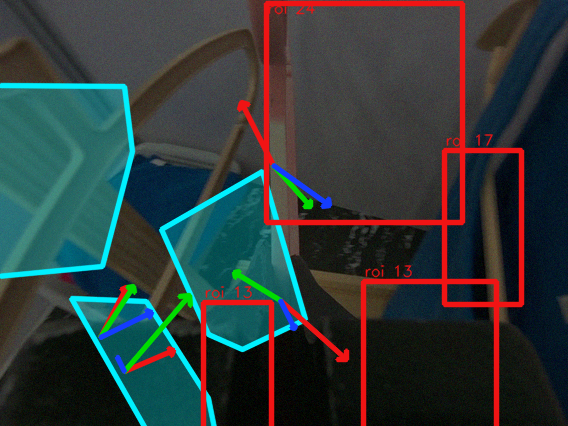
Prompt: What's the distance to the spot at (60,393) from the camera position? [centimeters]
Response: 3.0

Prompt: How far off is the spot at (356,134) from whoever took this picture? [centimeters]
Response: 49.4

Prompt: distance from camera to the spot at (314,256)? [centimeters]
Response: 63.9

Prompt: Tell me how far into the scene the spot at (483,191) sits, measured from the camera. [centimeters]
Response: 21.5

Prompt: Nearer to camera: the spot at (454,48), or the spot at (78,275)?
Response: spot at (454,48)

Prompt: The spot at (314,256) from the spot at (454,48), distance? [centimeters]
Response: 40.2

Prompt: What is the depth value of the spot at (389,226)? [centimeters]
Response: 64.4

